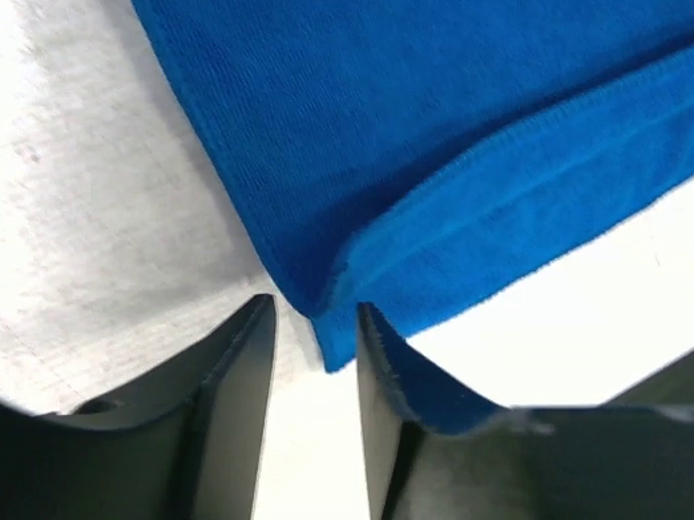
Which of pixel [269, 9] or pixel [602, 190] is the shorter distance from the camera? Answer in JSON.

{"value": "pixel [269, 9]"}

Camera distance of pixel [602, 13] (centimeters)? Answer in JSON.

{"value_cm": 17.7}

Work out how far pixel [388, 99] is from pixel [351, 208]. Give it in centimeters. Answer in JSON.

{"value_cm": 3.6}

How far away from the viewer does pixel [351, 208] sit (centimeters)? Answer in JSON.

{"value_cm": 17.0}

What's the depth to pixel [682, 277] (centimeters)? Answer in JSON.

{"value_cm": 29.4}

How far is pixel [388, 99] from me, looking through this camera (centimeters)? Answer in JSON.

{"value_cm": 15.8}

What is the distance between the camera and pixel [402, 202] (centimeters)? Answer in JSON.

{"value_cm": 17.0}

